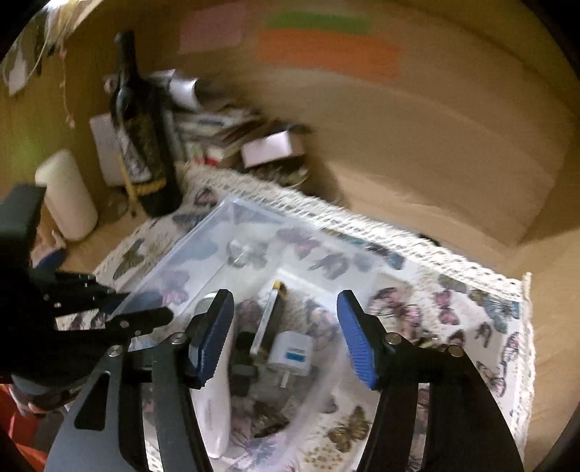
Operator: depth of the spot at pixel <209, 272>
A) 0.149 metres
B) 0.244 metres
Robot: B) 0.244 metres
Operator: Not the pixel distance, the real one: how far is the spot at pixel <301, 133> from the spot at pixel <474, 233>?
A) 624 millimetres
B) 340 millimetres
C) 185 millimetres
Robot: B) 340 millimetres
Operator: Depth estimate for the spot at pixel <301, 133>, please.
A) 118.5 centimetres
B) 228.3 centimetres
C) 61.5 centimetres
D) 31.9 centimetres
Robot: D) 31.9 centimetres
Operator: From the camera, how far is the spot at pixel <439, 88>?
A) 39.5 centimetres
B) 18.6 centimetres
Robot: B) 18.6 centimetres
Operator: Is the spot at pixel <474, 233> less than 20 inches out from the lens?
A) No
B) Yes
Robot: B) Yes
